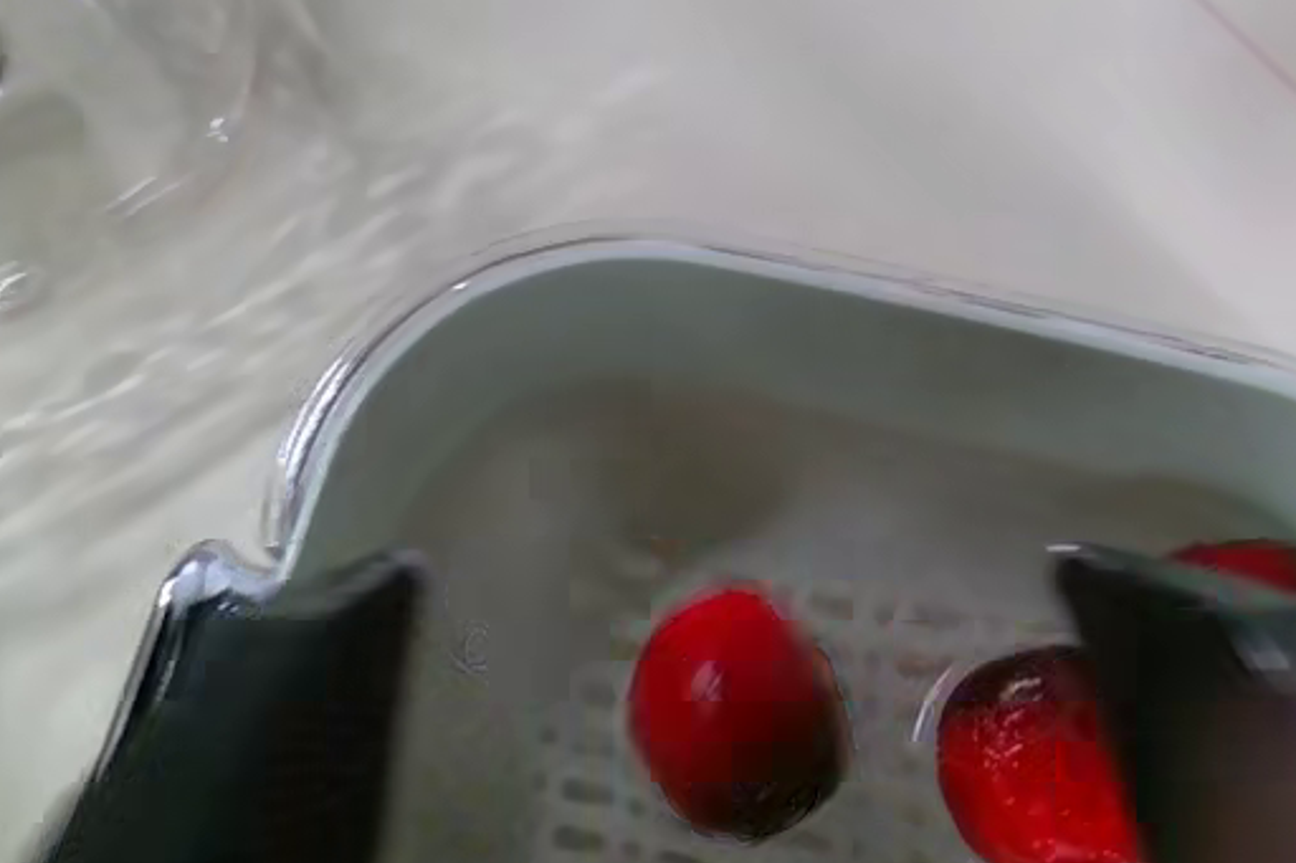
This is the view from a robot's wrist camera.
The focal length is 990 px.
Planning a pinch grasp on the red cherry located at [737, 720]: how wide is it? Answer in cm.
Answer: 2.6 cm.
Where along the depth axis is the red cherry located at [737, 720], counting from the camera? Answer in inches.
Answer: 4.7 in.
